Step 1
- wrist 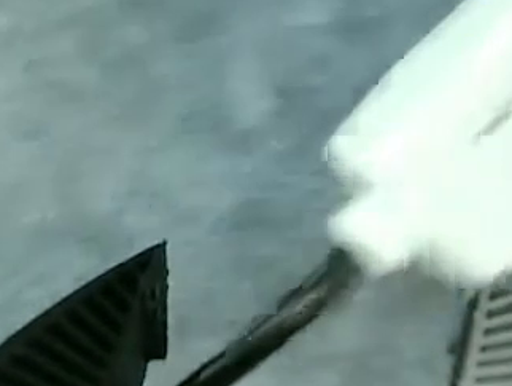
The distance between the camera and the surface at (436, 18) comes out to 121 millimeters.
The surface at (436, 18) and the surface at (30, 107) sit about 72 millimeters from each other.
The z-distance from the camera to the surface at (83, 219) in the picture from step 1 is 136 millimeters.
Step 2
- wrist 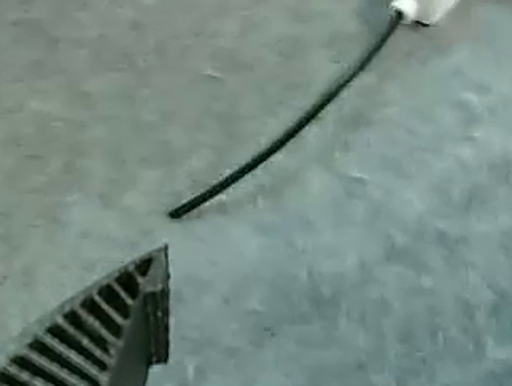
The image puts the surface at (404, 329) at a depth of 254 millimeters.
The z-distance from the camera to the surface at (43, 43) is 365 millimeters.
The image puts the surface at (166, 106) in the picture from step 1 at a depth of 126 millimeters.
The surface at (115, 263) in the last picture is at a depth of 299 millimeters.
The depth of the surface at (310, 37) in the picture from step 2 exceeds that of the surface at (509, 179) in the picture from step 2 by 52 millimeters.
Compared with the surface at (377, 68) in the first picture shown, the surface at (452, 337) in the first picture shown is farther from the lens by 25 millimeters.
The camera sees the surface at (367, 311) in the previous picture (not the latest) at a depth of 146 millimeters.
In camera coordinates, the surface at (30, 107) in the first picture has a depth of 126 millimeters.
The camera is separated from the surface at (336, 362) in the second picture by 256 millimeters.
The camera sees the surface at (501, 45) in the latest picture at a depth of 287 millimeters.
